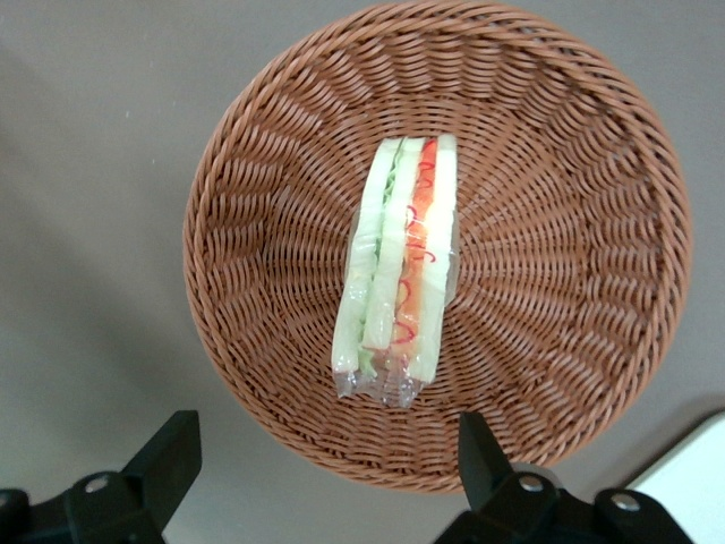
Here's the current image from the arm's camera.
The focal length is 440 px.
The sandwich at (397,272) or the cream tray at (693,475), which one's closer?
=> sandwich
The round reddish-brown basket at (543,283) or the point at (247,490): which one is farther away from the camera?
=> point at (247,490)
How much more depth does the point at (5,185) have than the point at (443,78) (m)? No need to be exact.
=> 0.07
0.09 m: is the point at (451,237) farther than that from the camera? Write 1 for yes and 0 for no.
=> 1
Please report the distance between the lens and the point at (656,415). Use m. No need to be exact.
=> 0.32
